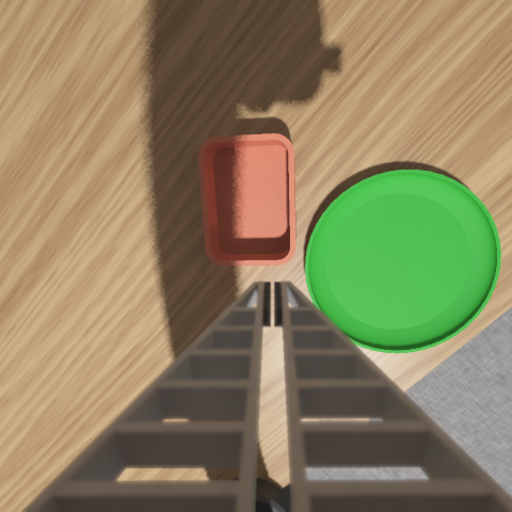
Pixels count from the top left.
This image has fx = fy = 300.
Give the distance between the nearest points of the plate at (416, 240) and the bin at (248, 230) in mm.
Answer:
10
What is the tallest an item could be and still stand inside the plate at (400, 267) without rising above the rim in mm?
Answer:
9
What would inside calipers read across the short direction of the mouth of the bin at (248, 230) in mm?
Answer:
63
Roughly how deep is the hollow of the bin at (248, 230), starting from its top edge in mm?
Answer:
26
